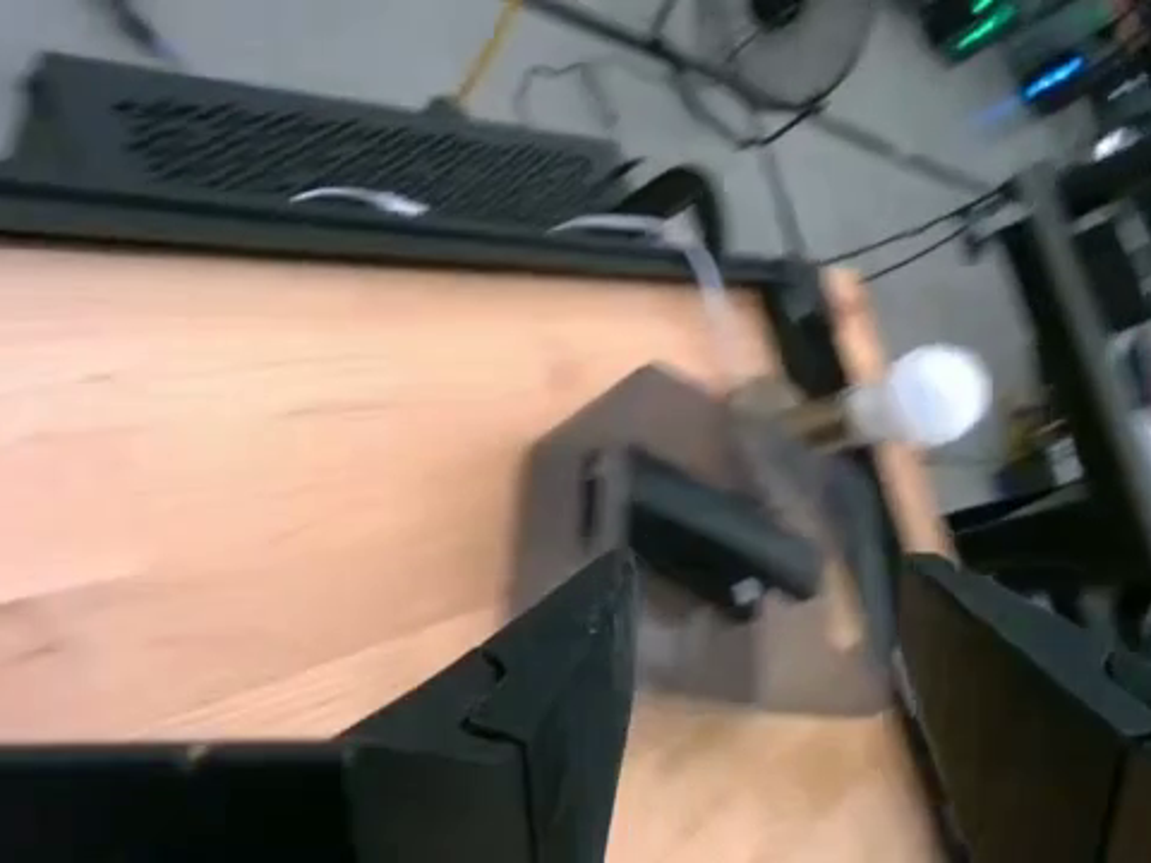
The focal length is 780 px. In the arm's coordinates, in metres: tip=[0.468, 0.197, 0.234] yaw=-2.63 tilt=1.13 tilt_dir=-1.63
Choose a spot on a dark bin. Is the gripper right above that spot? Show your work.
Dark bin: pixel (687, 540)
Where the gripper would land: (175, 738)
Gap right in the picture ~ 0.183 m
Gap up in the picture ~ 0.110 m
Picture right, in the arm's axes = (cos(yaw), sin(yaw)) = (cos(-2.63), sin(-2.63)) = (-0.872, -0.490)
Picture up, in the arm's axes = (-sin(yaw), cos(yaw)) = (0.490, -0.872)
Move = gap right * picture right + gap up * picture up = 0.183 * (-0.872, -0.490) + 0.110 * (0.490, -0.872) = (-0.106, -0.186) m
Goal = tip + move = (0.468, 0.197) + (-0.106, -0.186) = (0.362, 0.011) m
Distance to move = sqrt((-0.106)**2 + (-0.186)**2) = 0.214 m
Lined up (within 0.02 m)? 0.214 >= 0.02, so no
